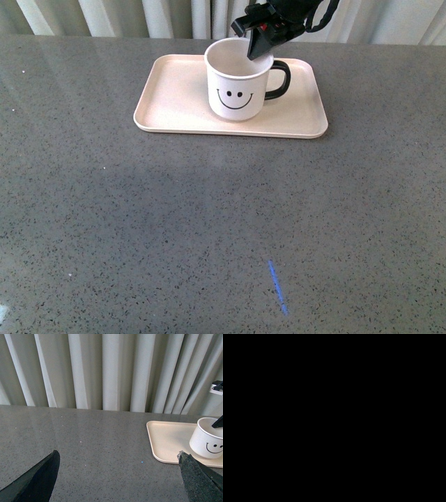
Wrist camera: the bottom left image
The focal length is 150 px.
Give me the side offset to the plate at (167, 445), measured from the fingertips. 20.0 cm to the right
How far forward, along the gripper's axis, is the plate at (167, 445) from the tips of the jaws? 30.8 cm
